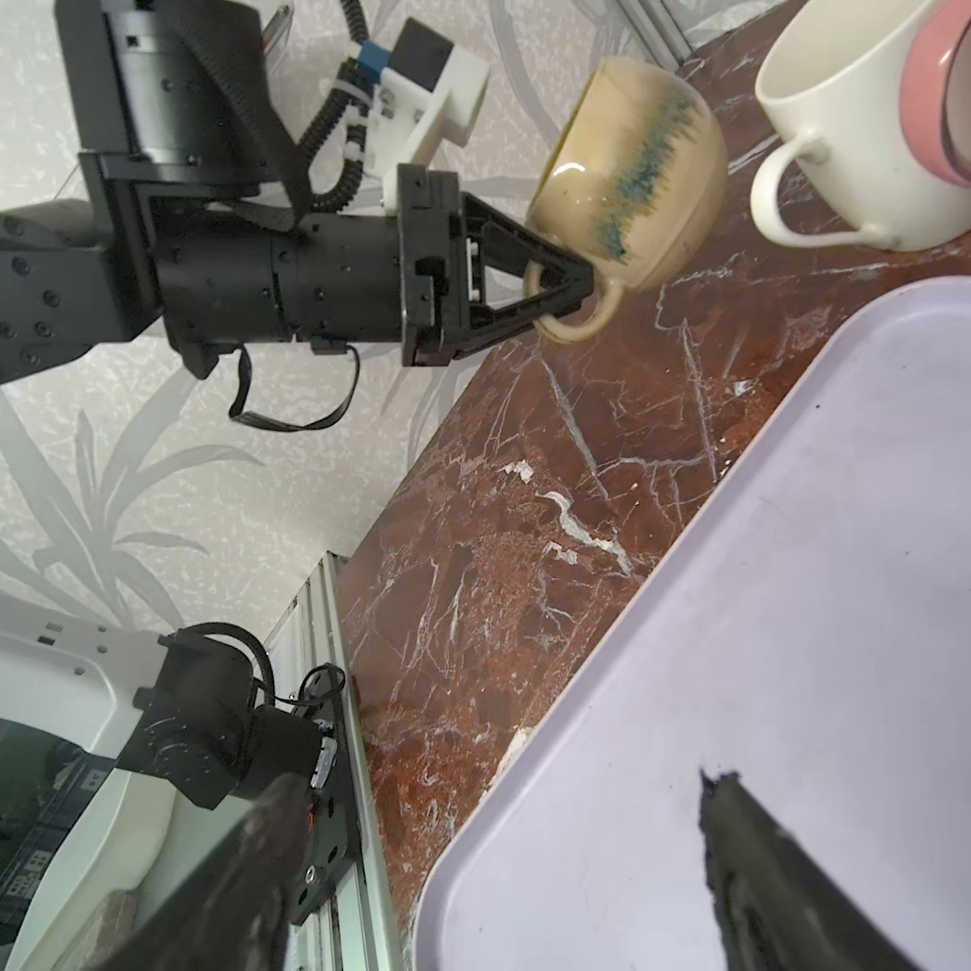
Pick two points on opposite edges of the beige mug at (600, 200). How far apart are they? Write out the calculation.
Actual span ≈ 8.6 cm
Endpoints: (543, 173), (697, 247)
Apparent span = √((697 − 543)² + (247 − 173)²) = 171 px
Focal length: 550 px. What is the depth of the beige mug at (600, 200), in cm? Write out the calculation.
Distance = focal length × actual span ÷ apparent span = 550 × 8.6 ÷ 171 = 27.7 cm
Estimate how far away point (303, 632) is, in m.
0.646
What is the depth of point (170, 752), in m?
0.353
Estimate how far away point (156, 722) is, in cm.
35.0
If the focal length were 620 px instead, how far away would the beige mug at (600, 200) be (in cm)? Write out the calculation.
Distance = focal length × actual span ÷ apparent span = 620 × 8.6 ÷ 171 = 31.2 cm
